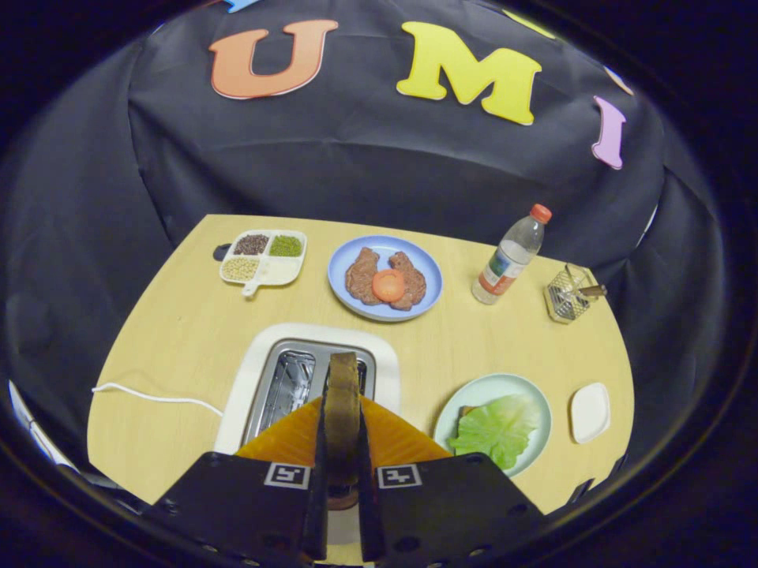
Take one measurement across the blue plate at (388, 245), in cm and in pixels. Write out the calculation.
True span ≈ 20.8 cm
Edge pixels: (328, 278), (441, 278)
Span in the image = 441 - 328 = 113 px
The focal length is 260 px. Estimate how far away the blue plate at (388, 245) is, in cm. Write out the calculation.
Distance = focal length * true span / span in the image = 260 * 20.8 / 113 = 47.9 cm
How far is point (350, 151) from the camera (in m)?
0.524
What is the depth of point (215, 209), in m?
0.646
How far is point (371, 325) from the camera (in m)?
0.395
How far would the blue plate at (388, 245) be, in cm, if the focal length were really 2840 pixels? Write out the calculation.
Distance = focal length * true span / span in the image = 2840 * 20.8 / 113 = 522.8 cm
